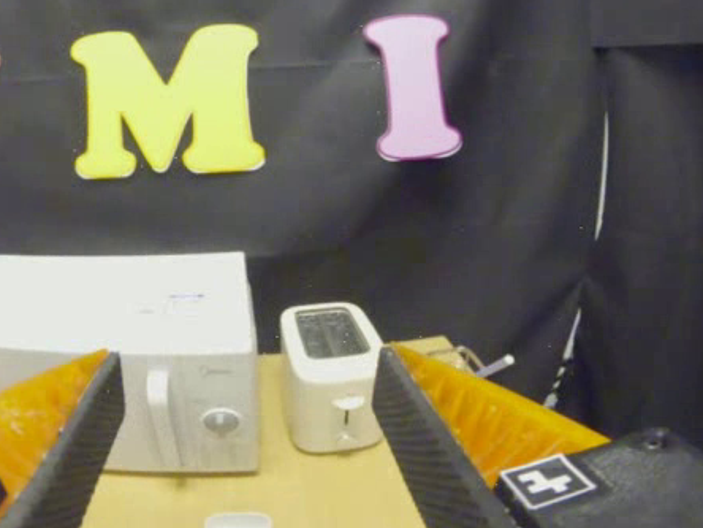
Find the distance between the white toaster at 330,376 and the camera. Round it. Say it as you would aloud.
Sixty centimetres
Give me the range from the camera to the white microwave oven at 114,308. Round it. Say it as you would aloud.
Fifty-five centimetres
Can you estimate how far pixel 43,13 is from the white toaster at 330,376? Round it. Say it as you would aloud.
Eighty-five centimetres
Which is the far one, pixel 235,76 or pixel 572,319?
Pixel 572,319
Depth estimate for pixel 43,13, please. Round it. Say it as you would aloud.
Sixty-eight centimetres
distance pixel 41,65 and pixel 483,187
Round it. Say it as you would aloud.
Eighty-nine centimetres
